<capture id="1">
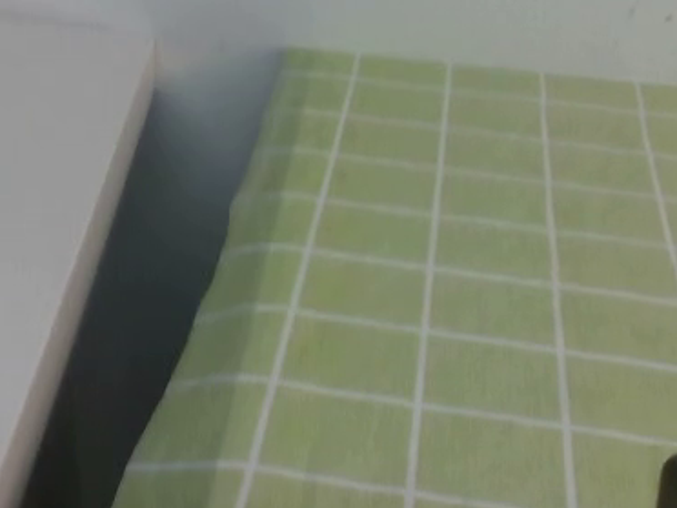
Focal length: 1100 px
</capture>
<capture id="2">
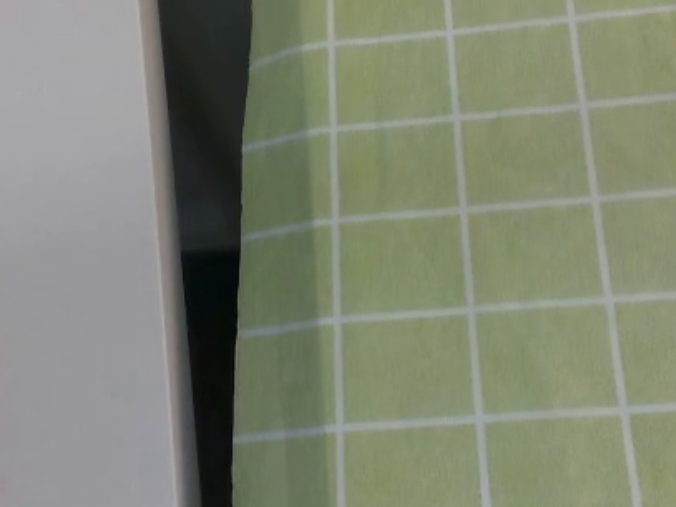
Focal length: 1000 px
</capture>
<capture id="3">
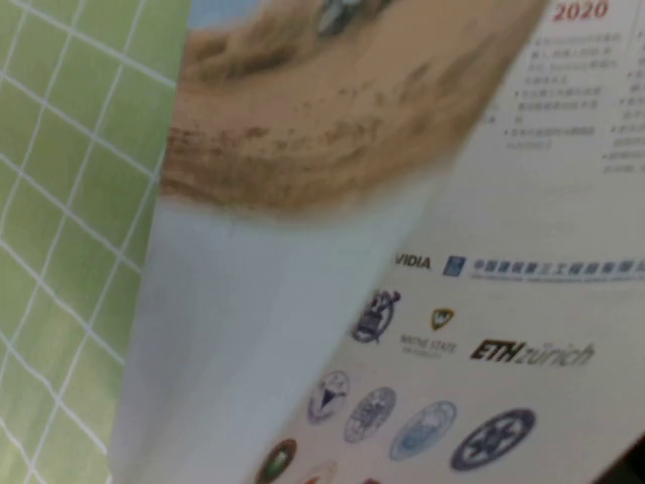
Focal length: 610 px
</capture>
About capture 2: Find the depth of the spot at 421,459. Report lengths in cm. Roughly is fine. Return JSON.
{"result_cm": 34}
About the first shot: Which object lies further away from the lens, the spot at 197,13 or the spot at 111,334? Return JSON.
{"result": "spot at 111,334"}
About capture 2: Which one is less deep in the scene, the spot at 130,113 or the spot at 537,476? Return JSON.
{"result": "spot at 537,476"}
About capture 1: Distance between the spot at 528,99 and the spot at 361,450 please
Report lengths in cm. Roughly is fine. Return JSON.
{"result_cm": 29}
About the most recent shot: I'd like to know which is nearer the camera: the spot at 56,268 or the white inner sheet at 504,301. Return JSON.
{"result": "white inner sheet at 504,301"}
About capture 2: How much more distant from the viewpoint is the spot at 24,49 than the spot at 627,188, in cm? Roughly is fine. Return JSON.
{"result_cm": 7}
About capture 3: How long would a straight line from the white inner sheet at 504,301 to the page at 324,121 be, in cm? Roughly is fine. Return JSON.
{"result_cm": 9}
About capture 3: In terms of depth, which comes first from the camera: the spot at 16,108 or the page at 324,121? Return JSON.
{"result": "page at 324,121"}
